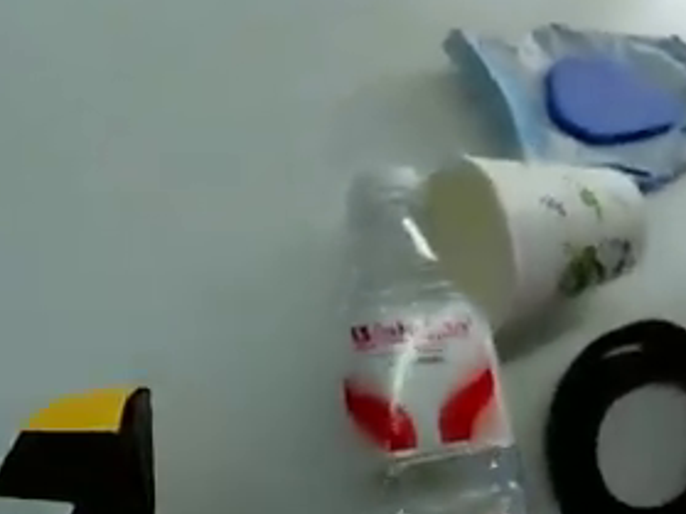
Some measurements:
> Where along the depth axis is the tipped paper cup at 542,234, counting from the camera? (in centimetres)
16.9cm.
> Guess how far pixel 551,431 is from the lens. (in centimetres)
19.0cm.
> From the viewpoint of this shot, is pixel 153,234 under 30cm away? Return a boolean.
True
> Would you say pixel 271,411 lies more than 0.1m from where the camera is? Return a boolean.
True
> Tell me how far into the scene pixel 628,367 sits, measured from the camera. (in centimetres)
20.3cm.
